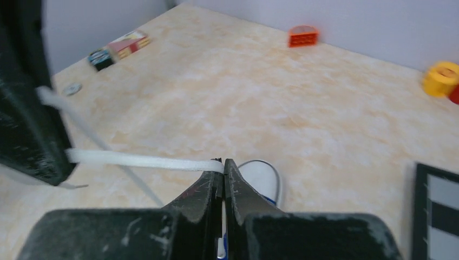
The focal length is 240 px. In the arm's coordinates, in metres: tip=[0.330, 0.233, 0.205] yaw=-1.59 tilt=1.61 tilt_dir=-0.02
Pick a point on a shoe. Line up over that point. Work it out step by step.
Shoe: at (258, 173)
Going straight down, the gripper lands at: (246, 250)
Gap right in the image ≈ 0.023 m
Gap up in the image ≈ 0.080 m
Image right, in the arm's axes = (cos(yaw), sin(yaw)) = (cos(-1.59), sin(-1.59)) = (-0.019, -1.000)
Image up, in the arm's axes = (-sin(yaw), cos(yaw)) = (1.000, -0.019)
Move = gap right × image right + gap up × image up = 0.023 × (-0.019, -1.000) + 0.080 × (1.000, -0.019) = (0.080, -0.025) m
Goal = tip + move = (0.330, 0.233) + (0.080, -0.025) = (0.410, 0.208) m
Length of the move = √(0.080² + (-0.025)²) = 0.084 m
Already lined up (within 0.02 m)? 0.084 ≥ 0.02, so no
